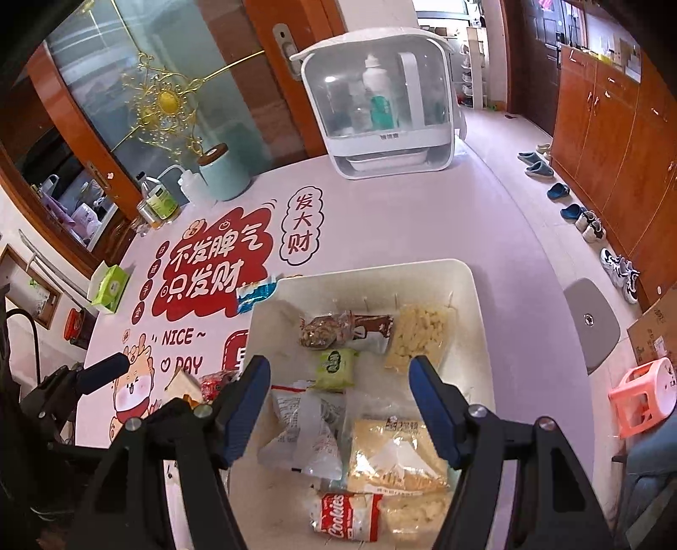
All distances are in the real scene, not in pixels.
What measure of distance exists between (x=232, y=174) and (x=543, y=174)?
195.7 cm

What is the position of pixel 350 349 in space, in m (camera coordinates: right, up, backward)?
(0.013, -0.068, -0.301)

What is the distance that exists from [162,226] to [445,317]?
0.83 m

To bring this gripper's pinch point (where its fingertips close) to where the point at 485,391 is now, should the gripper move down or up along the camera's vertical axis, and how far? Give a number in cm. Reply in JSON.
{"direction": "down", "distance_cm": 5.2}

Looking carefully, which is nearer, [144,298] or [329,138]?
[329,138]

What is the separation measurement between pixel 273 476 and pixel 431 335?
0.824 feet

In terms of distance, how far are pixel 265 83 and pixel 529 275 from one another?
672mm

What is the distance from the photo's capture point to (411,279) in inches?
10.90

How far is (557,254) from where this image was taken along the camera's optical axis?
1011 millimetres

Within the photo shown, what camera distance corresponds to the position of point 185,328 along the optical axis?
0.41 metres

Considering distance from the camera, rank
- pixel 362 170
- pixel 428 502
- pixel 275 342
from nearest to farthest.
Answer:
pixel 428 502 → pixel 275 342 → pixel 362 170

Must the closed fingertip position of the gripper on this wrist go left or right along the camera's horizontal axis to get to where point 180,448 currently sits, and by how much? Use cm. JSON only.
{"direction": "left", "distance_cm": 4.4}

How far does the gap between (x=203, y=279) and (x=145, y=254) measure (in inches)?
14.15

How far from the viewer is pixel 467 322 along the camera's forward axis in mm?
253

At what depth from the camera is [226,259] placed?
481mm

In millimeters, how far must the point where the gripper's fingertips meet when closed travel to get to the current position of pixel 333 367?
157

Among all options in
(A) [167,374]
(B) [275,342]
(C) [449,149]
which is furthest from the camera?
(C) [449,149]

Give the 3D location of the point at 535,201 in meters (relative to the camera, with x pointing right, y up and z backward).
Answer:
(1.238, 0.569, -1.217)

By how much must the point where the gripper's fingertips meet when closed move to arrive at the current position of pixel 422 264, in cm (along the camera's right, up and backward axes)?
(8.5, 6.5, -12.8)

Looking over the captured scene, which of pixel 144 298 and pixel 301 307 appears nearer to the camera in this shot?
pixel 301 307

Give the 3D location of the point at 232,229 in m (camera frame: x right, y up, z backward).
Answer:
(-0.238, 0.139, -0.530)

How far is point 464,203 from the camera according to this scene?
15.61 inches

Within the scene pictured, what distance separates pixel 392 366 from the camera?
27.1 cm

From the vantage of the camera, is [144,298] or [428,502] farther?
[144,298]

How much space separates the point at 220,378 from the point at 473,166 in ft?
1.97

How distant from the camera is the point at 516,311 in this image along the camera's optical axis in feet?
0.92

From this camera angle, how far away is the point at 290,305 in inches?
13.12
